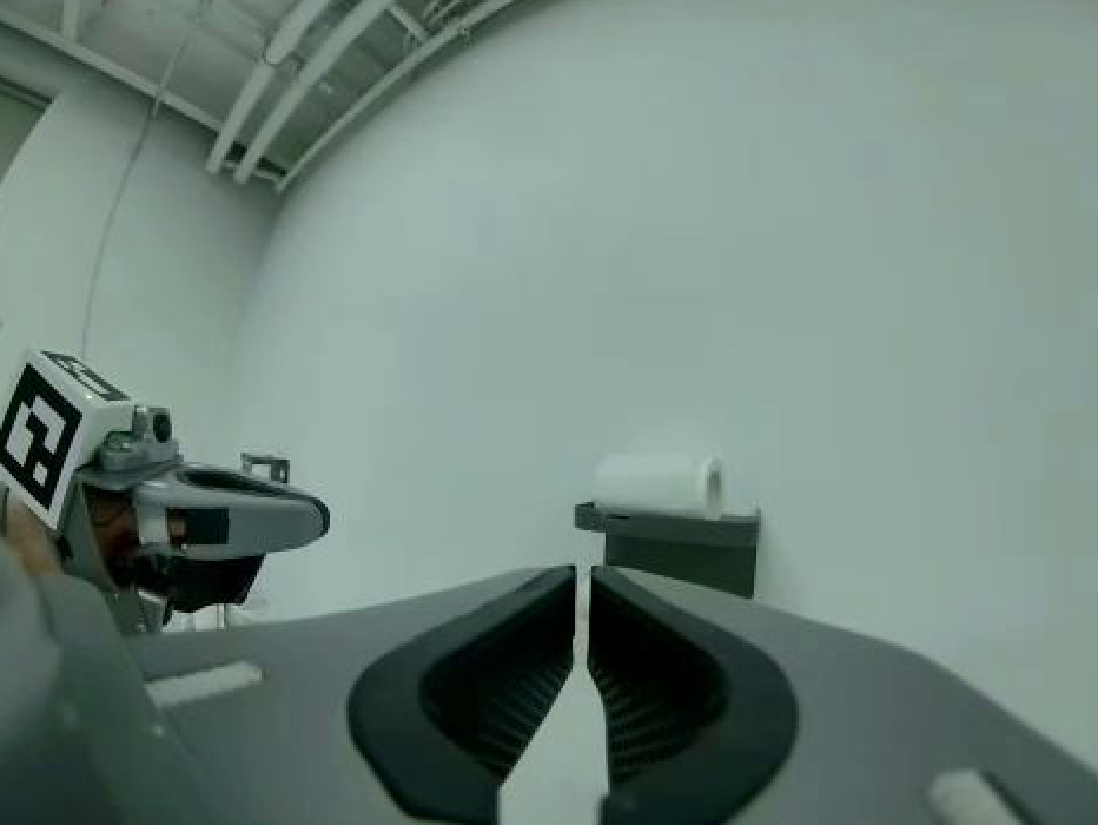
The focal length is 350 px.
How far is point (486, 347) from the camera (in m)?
0.50
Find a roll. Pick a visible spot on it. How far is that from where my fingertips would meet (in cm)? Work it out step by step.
Where the fingertips would meet: pixel (567, 558), depth ≈ 10.7 cm
Roll: pixel (658, 486), depth ≈ 28.0 cm
Ahead = object depth - fingertip depth = 28.0 - 10.7 = 17.3 cm
Right of the fingertips ≈ 6.4 cm
Down from the fingertips ≈ 2.4 cm
Distance = √(ahead² + right² + down²) = √(17.3² + 6.4² + 2.4²) = 18.6 cm
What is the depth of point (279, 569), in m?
0.76
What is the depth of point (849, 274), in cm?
28.7
